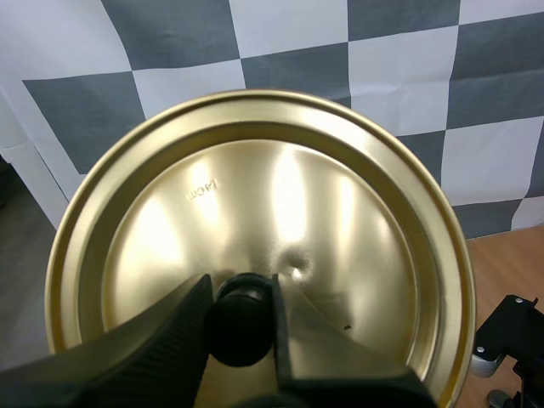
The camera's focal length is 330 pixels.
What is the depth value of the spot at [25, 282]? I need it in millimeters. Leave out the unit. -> 1768
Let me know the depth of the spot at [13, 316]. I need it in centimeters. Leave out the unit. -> 160
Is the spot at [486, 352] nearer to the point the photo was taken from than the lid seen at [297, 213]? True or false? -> false
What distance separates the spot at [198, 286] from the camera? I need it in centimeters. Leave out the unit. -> 11
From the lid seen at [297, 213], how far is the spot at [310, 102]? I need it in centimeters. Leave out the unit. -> 5
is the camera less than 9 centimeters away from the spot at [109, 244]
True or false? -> false
